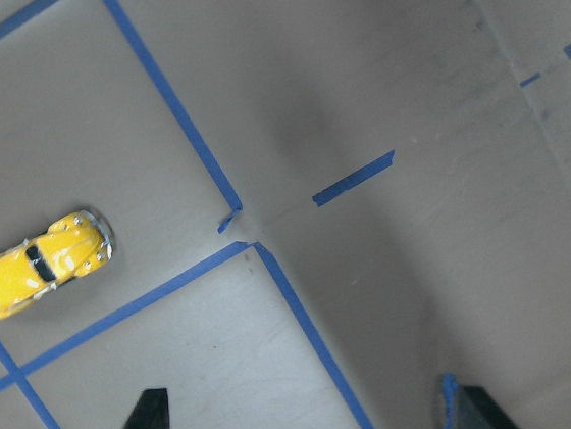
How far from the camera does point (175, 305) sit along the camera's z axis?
0.398 meters

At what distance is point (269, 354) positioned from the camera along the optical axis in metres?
0.403

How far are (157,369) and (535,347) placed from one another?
0.325 metres

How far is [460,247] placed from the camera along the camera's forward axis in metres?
0.390

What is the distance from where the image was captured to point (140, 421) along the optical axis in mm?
122

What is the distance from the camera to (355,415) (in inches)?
16.18

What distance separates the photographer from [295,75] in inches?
14.61

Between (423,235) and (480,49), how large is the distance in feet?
0.496

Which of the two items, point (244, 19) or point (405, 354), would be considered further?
point (405, 354)

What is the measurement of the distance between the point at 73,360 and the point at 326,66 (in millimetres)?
326

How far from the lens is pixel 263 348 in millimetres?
403

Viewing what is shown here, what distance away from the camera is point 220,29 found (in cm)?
36.6

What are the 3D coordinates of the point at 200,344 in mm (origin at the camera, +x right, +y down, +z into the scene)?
(-73, 112, 403)

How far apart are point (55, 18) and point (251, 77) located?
0.517 ft

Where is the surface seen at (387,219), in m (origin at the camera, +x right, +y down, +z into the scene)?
(0.084, 0.004, 0.387)

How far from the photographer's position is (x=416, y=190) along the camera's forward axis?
38.4 centimetres

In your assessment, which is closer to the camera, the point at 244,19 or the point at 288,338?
the point at 244,19

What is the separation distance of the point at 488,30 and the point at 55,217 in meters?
0.377

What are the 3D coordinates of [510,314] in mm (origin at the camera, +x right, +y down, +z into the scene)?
(189, 84, 398)

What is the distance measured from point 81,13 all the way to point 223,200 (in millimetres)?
181

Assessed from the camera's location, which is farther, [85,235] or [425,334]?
[425,334]
